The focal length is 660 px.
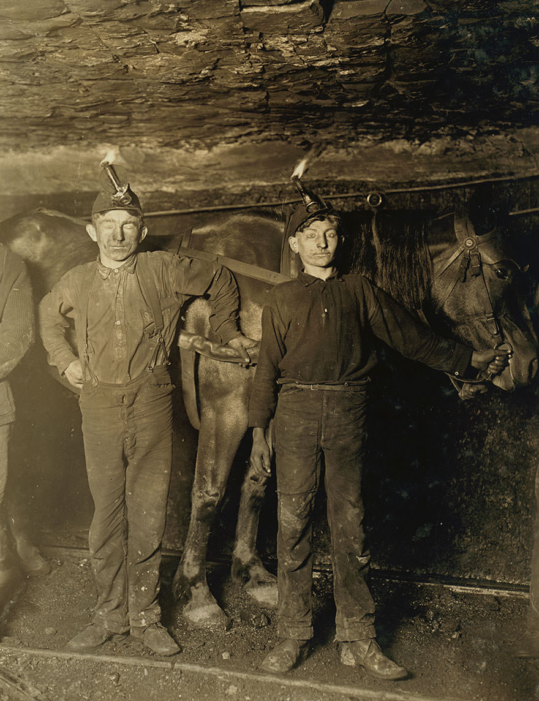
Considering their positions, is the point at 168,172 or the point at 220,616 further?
the point at 168,172

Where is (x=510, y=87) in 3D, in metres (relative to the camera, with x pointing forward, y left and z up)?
(3.62, -1.32, 1.44)

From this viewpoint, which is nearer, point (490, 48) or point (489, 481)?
point (490, 48)

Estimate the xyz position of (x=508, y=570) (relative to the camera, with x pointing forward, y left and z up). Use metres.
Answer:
(4.34, -1.57, -1.45)

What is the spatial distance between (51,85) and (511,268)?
2.83m

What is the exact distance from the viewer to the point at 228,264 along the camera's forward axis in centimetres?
398

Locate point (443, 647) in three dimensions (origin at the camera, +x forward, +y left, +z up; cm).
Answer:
(370, -97, -167)

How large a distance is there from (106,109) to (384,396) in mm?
2555

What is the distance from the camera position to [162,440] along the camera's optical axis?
12.3 feet

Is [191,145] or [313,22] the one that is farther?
[191,145]

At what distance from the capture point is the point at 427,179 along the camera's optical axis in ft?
14.7

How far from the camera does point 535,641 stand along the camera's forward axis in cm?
364

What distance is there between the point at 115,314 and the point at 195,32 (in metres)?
1.48

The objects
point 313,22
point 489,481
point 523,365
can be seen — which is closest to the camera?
point 313,22

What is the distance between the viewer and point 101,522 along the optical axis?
146 inches

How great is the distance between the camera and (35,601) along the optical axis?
166 inches

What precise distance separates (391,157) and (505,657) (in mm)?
3172

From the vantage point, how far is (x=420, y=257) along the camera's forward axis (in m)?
3.89

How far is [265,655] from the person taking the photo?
3.62m

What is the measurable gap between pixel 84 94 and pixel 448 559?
3.73 m

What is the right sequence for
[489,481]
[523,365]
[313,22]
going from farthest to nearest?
[489,481] > [523,365] > [313,22]

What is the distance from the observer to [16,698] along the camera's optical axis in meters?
3.47

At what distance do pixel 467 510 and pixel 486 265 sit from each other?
1.66 meters
